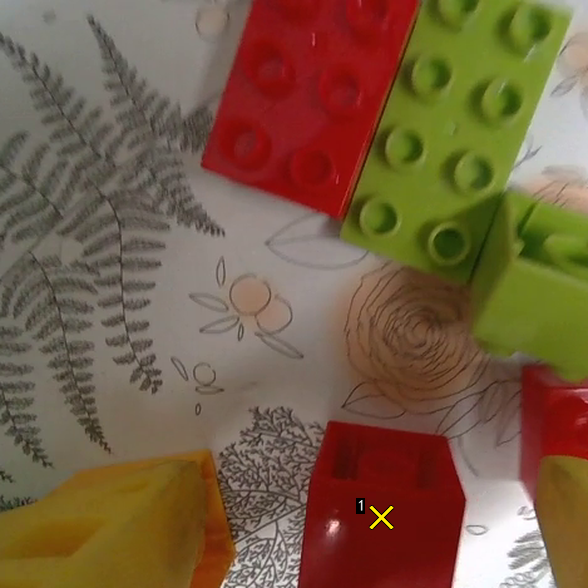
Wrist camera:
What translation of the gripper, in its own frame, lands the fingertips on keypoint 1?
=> right by 0.2 centimetres; down by 0.7 centimetres; back by 0.3 centimetres
